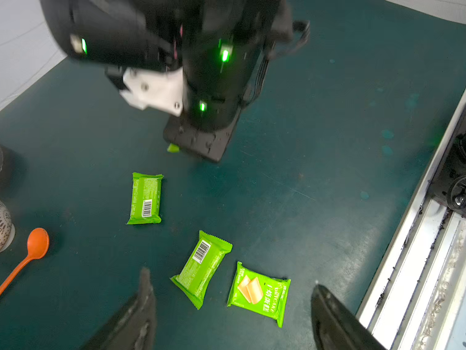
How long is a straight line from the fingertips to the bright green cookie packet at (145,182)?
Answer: 278 millimeters.
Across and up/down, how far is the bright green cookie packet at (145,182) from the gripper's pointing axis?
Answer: Left 140 millimeters and down 67 millimeters.
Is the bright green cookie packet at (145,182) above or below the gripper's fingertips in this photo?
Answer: Above.
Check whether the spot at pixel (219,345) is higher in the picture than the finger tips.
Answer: No.
